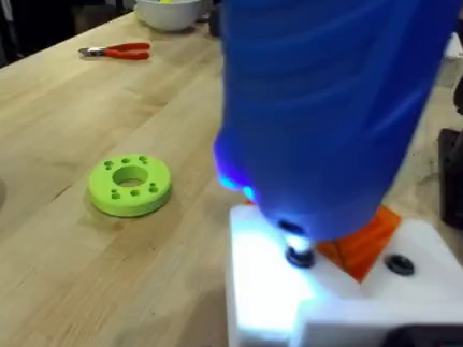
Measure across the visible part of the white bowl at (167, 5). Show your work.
Real size ≈ 14.5 cm
Edges: (134, 8), (202, 8)
Apparent size = 202 − 134 = 68 px
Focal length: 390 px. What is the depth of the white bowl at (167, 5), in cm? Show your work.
Distance from the camera = focal length × real size ÷ apparent size = 390 × 14.5 ÷ 68 = 83.2 cm
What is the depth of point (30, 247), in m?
0.365
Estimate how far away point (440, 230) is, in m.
0.407
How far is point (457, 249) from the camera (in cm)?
38.7
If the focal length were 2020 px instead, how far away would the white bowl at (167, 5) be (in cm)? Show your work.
Distance from the camera = focal length × real size ÷ apparent size = 2020 × 14.5 ÷ 68 = 430.7 cm
